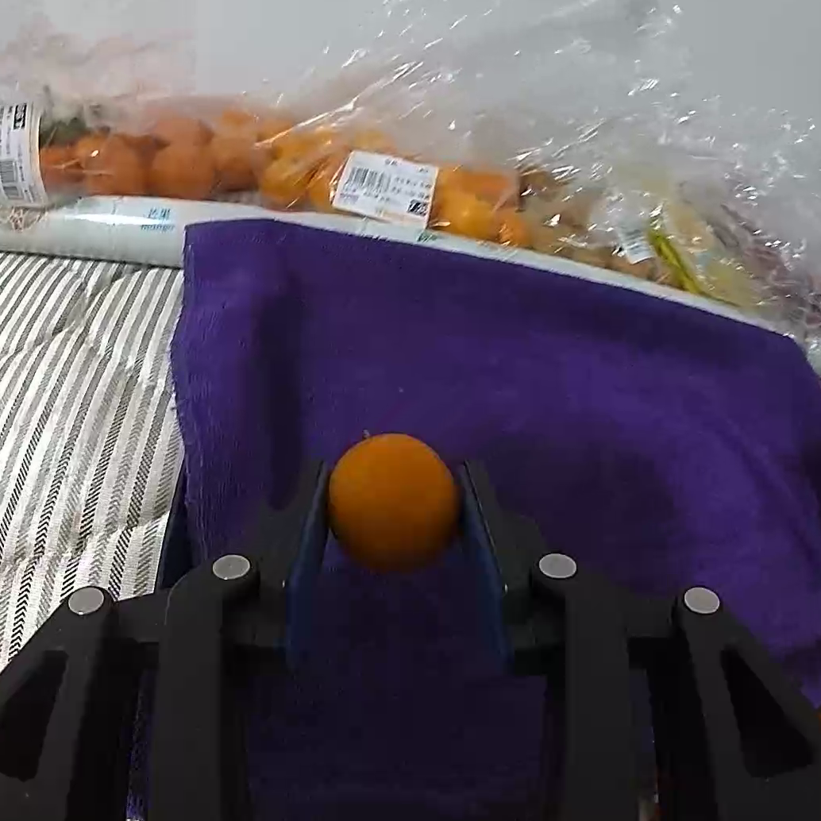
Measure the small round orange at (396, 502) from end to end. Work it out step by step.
True span ≈ 2.9 cm
Endpoints: (328, 502), (459, 502)
Span in the image = 459 - 328 = 131 px
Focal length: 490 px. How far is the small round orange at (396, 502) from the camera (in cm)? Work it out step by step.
Distance from the camera = focal length × true span / span in the image = 490 × 2.9 / 131 = 10.8 cm
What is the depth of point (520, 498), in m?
0.17
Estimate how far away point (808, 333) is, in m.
0.25
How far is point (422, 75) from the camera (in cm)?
25.8
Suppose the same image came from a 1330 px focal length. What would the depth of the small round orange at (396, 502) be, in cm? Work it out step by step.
Distance from the camera = focal length × true span / span in the image = 1330 × 2.9 / 131 = 29.4 cm
